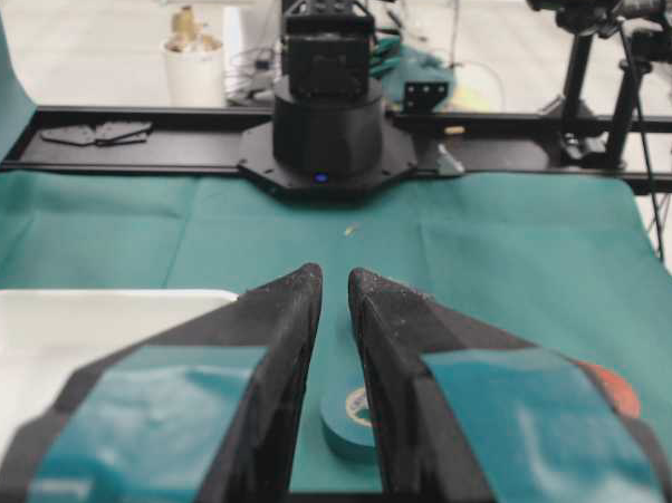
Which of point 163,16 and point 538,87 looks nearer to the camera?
point 538,87

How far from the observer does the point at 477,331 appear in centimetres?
11.0

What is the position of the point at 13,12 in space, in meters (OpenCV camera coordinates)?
(-1.857, -1.379, 4.039)

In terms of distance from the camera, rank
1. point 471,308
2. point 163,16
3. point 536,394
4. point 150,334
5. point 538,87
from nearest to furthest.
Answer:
1. point 536,394
2. point 150,334
3. point 471,308
4. point 538,87
5. point 163,16

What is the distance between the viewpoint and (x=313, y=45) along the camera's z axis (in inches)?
28.62

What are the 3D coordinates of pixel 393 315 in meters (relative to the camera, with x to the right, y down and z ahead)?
(0.010, 0.011, 0.121)

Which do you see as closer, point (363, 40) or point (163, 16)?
point (363, 40)

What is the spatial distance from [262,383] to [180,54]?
2.55 metres

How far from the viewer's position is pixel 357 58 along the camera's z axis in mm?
738

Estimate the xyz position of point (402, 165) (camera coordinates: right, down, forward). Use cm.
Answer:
(7.4, -9.6, 79.8)

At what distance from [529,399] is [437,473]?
0.01 meters

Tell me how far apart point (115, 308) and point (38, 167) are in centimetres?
34.3

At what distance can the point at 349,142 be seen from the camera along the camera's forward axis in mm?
756

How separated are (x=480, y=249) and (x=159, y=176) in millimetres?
366

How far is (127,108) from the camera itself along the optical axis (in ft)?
3.09

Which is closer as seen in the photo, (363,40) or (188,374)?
(188,374)

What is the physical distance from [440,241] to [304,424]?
0.915 feet

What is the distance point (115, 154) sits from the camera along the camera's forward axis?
852 millimetres

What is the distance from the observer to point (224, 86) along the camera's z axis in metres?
2.72

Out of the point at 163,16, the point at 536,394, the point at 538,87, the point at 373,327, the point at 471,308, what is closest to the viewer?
the point at 536,394

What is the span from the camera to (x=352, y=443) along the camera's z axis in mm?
468

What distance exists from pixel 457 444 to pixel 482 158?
0.81 metres

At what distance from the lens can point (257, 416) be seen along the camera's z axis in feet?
0.34
